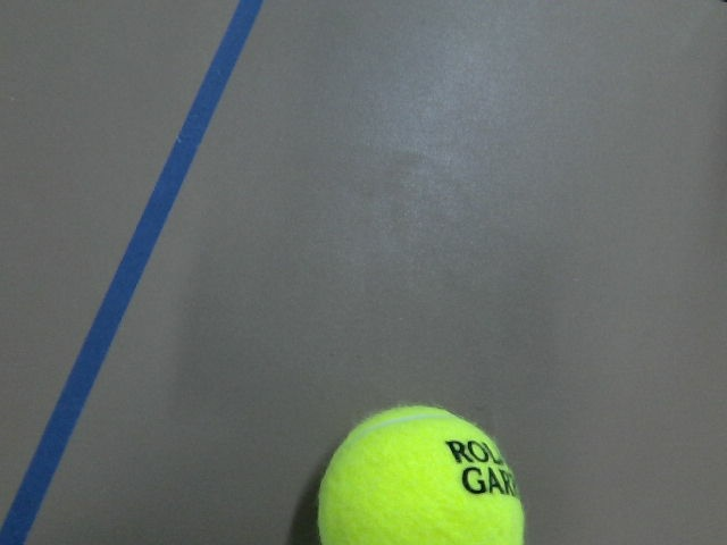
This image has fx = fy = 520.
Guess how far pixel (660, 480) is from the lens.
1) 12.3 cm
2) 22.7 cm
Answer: 2) 22.7 cm
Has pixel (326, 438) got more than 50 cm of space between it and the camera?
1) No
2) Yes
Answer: 1) No
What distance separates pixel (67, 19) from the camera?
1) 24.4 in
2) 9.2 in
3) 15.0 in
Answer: 2) 9.2 in
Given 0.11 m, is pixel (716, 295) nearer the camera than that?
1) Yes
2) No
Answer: 2) No
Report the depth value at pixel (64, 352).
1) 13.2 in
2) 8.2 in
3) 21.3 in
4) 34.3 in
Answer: 2) 8.2 in
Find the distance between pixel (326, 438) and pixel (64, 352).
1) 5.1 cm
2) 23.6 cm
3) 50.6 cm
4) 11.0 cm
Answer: 4) 11.0 cm
